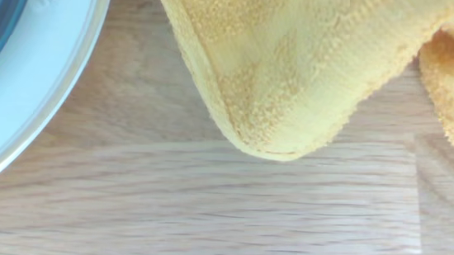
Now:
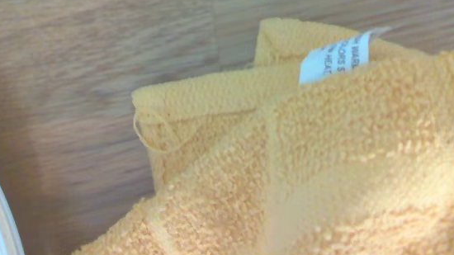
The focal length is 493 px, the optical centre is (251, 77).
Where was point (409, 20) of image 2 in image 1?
out of view
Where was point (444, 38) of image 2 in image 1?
out of view
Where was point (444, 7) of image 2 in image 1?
out of view
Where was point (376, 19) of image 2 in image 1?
out of view
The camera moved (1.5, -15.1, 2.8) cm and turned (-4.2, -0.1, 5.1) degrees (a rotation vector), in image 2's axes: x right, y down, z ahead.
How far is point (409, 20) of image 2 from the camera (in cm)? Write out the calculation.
Same point in image 1: out of view, so can't triangulate
Depth by eye ≈ 18.4 cm
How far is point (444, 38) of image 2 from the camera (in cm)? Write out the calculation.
Same point in image 1: out of view, so can't triangulate
Depth by eye ≈ 18.5 cm
